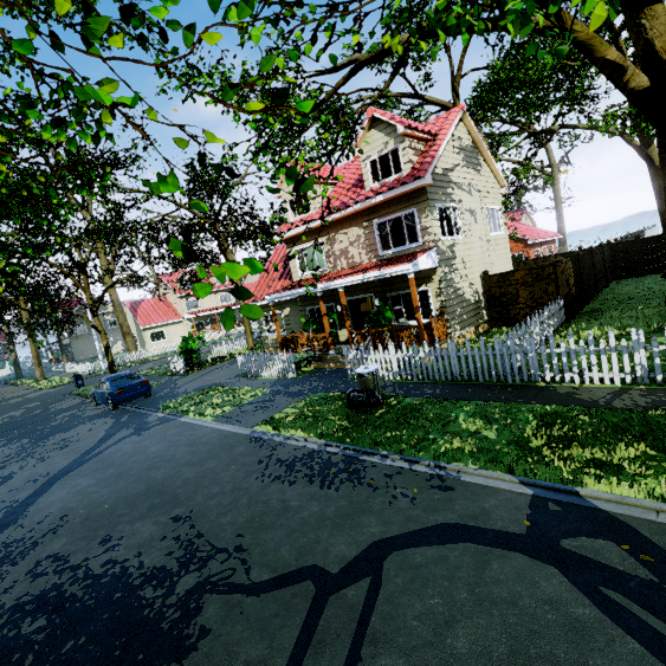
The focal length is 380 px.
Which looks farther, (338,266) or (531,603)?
(338,266)

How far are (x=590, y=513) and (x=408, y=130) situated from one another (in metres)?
13.1

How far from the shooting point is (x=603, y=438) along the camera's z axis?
633 centimetres

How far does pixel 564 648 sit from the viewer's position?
3.32 meters

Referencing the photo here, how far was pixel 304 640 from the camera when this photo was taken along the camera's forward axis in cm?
383

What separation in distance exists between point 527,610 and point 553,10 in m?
5.46

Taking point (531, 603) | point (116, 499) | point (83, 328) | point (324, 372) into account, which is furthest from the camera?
point (83, 328)

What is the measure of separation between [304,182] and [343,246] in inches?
589

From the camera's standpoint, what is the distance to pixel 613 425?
265 inches

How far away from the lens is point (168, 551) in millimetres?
5689

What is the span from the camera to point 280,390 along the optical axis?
13.8 metres

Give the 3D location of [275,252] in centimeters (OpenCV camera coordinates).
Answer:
(-389, -538, 2502)

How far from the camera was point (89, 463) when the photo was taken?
34.1 ft

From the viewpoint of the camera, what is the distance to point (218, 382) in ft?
58.5

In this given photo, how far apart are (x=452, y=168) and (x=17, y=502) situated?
1764 cm

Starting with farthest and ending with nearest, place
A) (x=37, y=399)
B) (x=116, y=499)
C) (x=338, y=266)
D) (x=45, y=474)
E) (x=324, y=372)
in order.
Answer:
(x=37, y=399) → (x=338, y=266) → (x=324, y=372) → (x=45, y=474) → (x=116, y=499)

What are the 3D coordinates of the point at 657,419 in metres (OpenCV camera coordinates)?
(5.50, 1.46, 6.65)

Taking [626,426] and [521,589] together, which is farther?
[626,426]

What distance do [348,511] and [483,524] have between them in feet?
6.33

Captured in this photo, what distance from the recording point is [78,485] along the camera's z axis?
894cm

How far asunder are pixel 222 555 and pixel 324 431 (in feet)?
13.5

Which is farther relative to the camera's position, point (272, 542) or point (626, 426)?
point (626, 426)

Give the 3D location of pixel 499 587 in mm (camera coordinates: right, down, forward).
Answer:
(1733, 2648, 4043)
